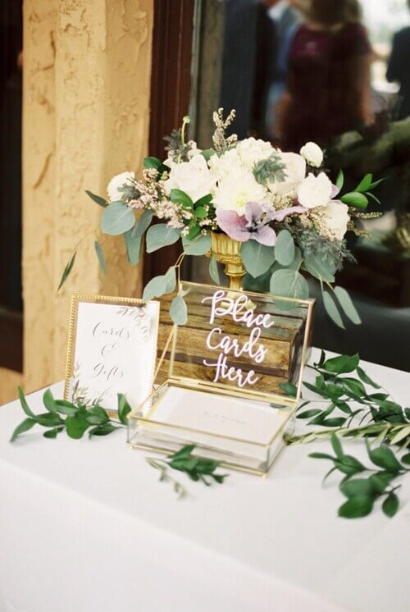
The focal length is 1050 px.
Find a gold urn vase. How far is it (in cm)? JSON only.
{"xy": [229, 258], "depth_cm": 159.1}
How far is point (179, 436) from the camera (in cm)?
140.5
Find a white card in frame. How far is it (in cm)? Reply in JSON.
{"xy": [111, 349], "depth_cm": 152.0}
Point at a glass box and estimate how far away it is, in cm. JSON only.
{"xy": [226, 377], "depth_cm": 152.1}
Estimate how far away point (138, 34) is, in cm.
202.9
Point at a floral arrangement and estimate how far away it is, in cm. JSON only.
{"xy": [243, 212], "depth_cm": 150.1}
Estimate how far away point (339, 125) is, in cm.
197.6
